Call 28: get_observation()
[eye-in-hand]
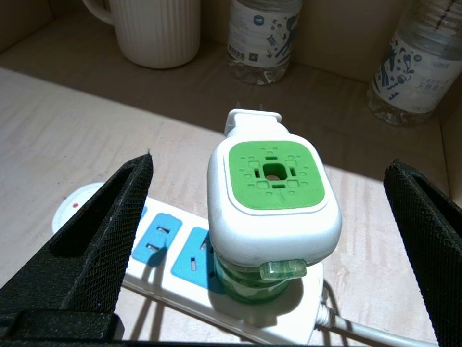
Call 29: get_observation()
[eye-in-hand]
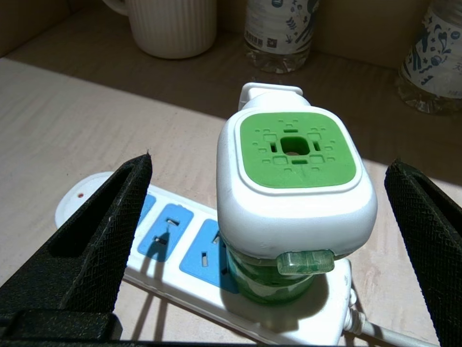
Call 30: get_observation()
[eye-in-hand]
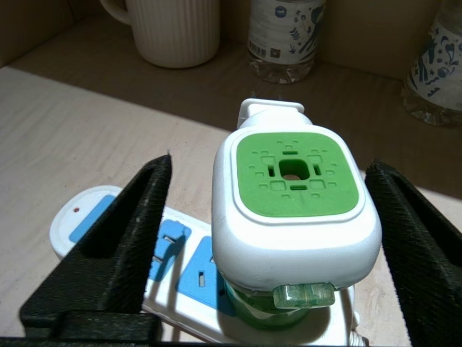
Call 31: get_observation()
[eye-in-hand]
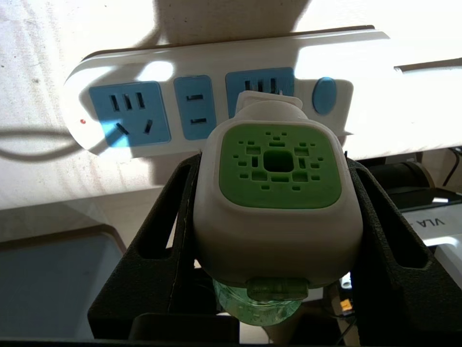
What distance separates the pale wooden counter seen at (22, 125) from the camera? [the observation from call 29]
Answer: 26.4 cm.
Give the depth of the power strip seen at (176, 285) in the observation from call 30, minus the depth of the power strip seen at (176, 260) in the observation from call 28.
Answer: -2.6 cm.
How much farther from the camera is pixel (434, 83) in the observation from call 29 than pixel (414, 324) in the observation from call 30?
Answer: 18.6 cm.
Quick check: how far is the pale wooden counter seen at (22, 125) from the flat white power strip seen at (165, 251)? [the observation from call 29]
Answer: 18.9 cm.
